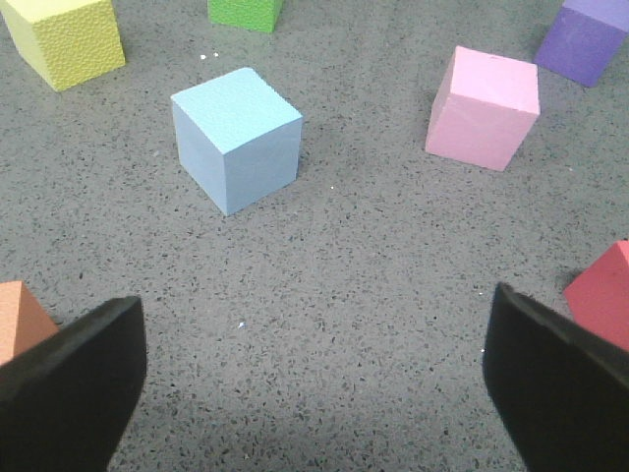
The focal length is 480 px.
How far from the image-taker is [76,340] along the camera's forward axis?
0.252 ft

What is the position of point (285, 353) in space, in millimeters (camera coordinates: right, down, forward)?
(-17, 78, 270)

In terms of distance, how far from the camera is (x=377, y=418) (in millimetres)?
254

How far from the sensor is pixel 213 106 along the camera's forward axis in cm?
29.7

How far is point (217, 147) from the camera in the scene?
0.277 m

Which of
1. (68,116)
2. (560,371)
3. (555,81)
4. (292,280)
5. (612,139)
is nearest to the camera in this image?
(560,371)

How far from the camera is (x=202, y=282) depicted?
290mm

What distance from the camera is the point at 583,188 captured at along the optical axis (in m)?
0.375

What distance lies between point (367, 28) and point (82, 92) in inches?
10.55

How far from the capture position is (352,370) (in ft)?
0.880

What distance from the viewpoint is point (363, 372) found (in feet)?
0.879

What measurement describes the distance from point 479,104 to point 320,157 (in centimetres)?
11.8

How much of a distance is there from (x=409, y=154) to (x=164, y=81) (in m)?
0.207

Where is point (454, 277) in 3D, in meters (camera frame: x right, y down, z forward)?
(0.090, 0.041, 0.313)

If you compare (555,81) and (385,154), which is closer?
(385,154)

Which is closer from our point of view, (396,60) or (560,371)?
(560,371)

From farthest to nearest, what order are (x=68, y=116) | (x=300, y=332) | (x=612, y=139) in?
(x=612, y=139) > (x=68, y=116) > (x=300, y=332)

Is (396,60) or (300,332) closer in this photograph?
(300,332)

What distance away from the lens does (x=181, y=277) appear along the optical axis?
291mm

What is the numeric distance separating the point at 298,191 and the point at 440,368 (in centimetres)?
14.9

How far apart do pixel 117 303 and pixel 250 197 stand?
0.233 m

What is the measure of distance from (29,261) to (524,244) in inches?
12.47

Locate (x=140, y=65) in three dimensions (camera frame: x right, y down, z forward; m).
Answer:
(-0.146, -0.124, 0.404)
